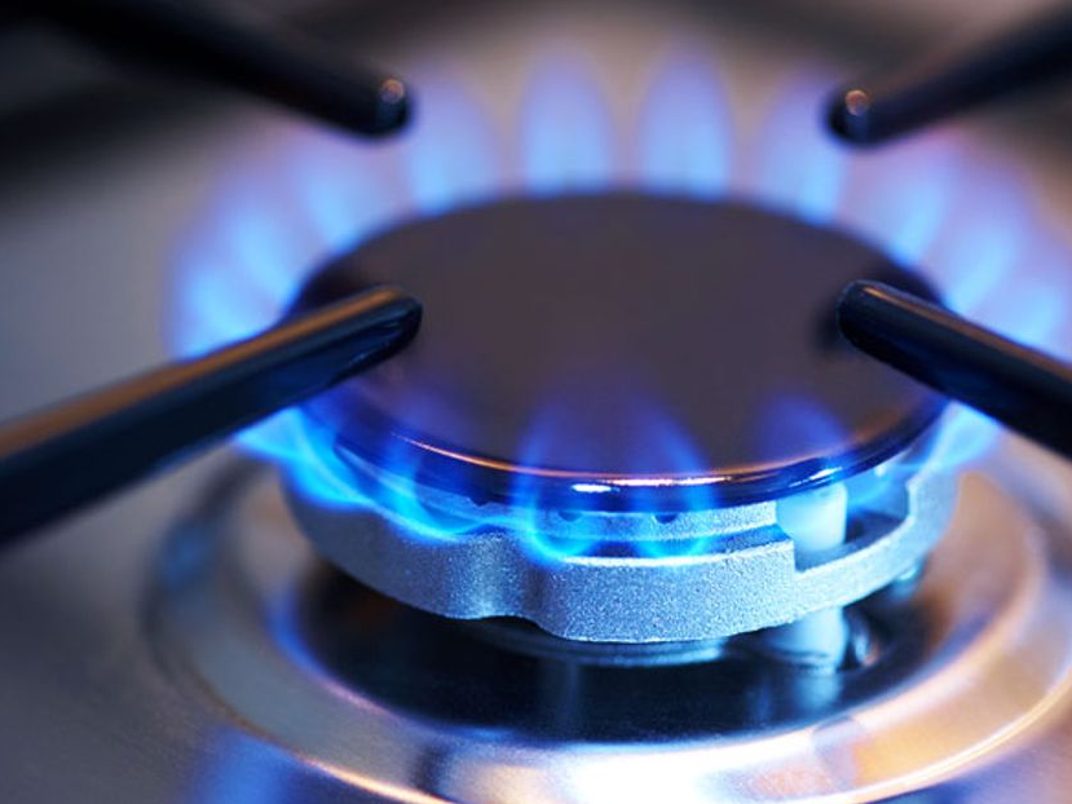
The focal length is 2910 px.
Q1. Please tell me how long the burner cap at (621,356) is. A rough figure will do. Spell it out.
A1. Seven centimetres

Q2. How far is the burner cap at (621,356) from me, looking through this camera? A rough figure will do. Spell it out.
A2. Thirty-three centimetres

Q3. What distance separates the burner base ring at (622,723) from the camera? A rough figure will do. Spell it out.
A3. Thirty-one centimetres

